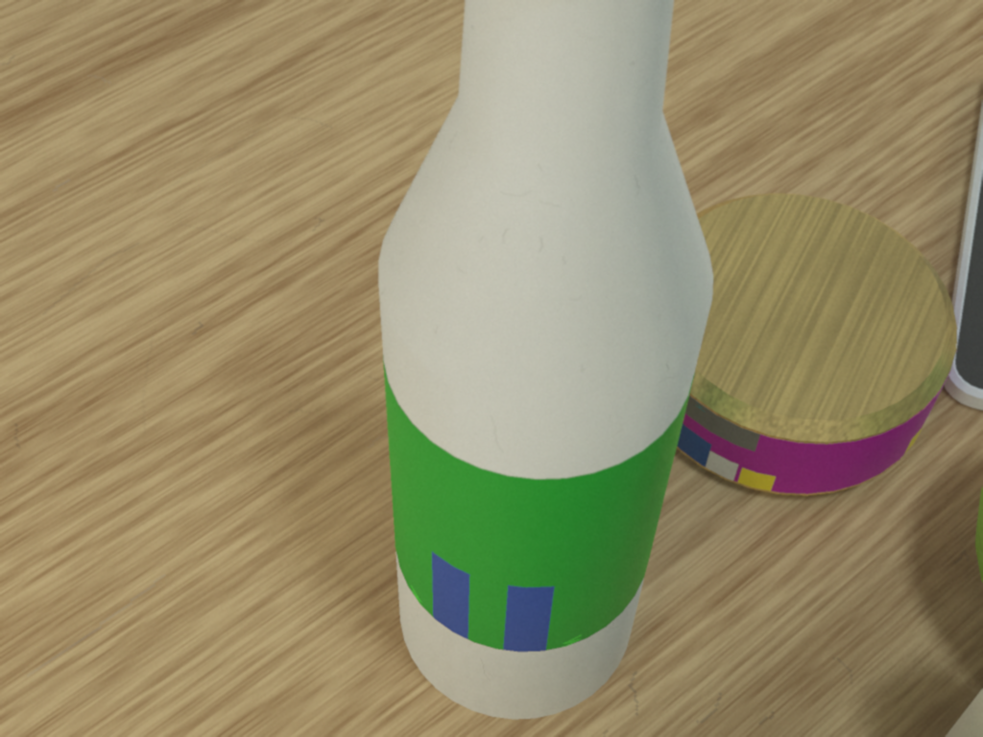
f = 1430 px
How much distance lies between the can at (813, 345) and the point at (416, 289), point to point, in cm? Round it.

17

Which one's further back, the point at (327, 606) or the point at (416, 289)?

point at (327, 606)

What's the distance from my viewpoint to the point at (817, 700), in cm? Round it.

36

How far does the camera sit from the point at (805, 345), in cm? Round it.

38

What's the distance from my viewpoint to the can at (813, 345), in cm? Round it.

38

